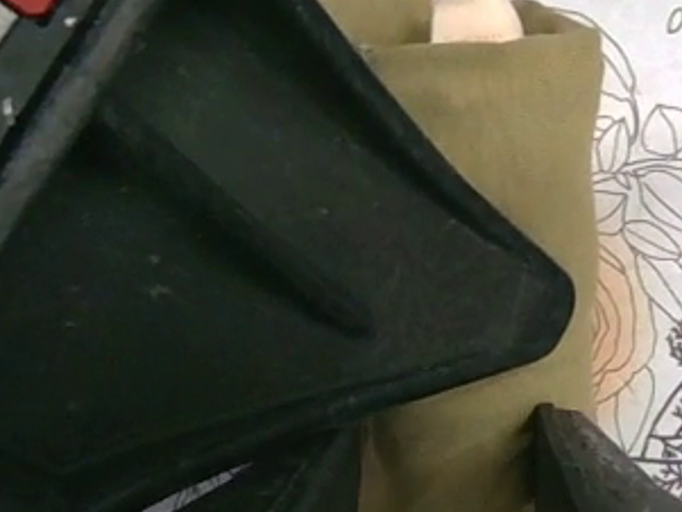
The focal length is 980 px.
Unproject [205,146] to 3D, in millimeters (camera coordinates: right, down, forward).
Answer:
(-14, -12, 109)

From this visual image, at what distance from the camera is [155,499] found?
0.11 meters

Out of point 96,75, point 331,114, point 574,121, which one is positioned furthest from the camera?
point 574,121

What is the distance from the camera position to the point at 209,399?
4.46 inches

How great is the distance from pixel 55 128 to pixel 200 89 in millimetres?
21

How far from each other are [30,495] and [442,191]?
61 millimetres

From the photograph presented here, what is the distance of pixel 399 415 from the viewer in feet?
0.47

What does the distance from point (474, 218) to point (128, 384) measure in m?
0.05

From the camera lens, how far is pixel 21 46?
0.297 feet

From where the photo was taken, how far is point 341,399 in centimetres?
12.2

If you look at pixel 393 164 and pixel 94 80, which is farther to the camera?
pixel 393 164

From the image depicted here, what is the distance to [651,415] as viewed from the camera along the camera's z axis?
0.17 m

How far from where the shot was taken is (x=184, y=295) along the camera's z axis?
0.11 m

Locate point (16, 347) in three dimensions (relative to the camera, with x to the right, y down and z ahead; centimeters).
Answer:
(-3.2, 0.9, 10.2)

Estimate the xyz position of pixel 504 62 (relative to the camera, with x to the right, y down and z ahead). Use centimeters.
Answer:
(2.4, -2.7, 13.9)

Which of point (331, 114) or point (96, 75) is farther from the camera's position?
point (331, 114)

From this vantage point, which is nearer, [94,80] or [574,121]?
[94,80]

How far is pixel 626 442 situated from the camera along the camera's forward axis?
0.551 ft

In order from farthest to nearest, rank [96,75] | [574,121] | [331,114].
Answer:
1. [574,121]
2. [331,114]
3. [96,75]

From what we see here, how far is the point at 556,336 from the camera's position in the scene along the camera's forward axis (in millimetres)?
141

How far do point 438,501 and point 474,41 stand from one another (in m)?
0.07

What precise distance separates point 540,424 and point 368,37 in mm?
67
